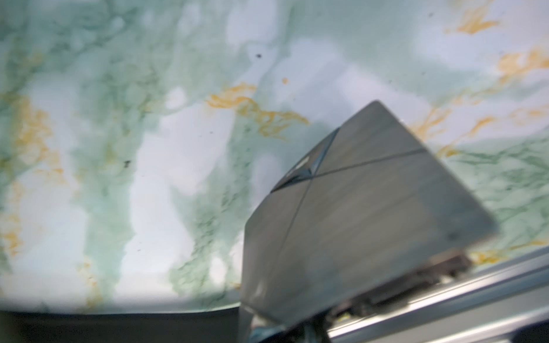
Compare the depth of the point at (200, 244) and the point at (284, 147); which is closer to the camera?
the point at (284, 147)
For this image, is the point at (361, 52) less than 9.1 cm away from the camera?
yes
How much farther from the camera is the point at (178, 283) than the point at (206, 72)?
roughly 4.8 cm
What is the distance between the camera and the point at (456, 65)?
roughly 6.8 cm
